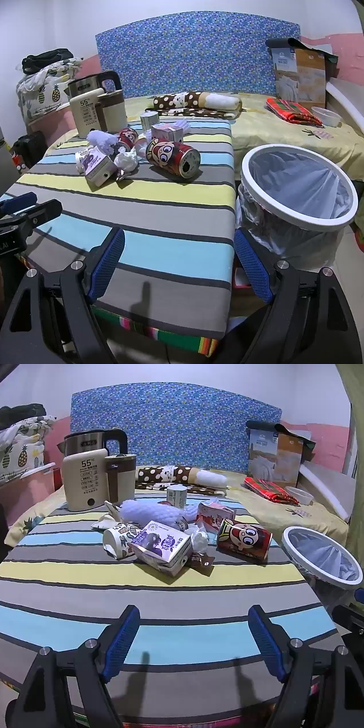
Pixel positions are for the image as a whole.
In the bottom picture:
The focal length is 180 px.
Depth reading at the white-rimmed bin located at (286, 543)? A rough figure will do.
Roughly 34 centimetres

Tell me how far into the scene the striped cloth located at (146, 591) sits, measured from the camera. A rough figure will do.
Roughly 21 centimetres

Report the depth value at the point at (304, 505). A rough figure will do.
Roughly 99 centimetres

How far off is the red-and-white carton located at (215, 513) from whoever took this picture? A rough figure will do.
Roughly 33 centimetres

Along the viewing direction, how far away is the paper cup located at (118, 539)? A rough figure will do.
Roughly 25 centimetres

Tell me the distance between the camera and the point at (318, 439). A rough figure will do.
Roughly 96 centimetres

